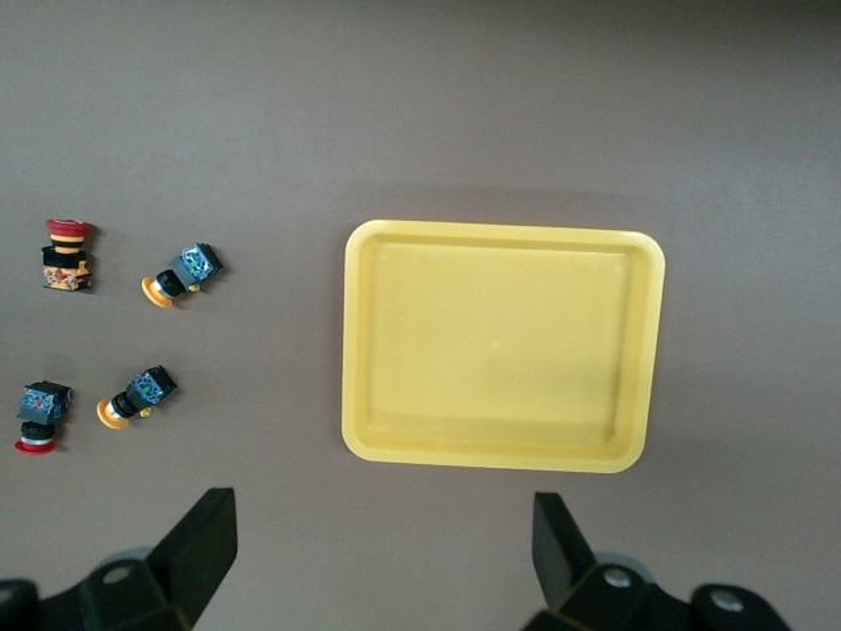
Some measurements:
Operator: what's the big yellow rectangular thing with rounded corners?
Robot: It's a shallow, empty tray.
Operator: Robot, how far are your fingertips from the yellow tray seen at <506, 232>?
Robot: 40.5 cm
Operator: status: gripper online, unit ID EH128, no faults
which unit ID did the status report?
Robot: EH128
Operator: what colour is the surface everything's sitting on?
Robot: Grey
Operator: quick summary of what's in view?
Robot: An empty yellow tray on a grey surface, with four small toy-like objects with printed patterns to its left and two black gripper fingers at the bottom edge.
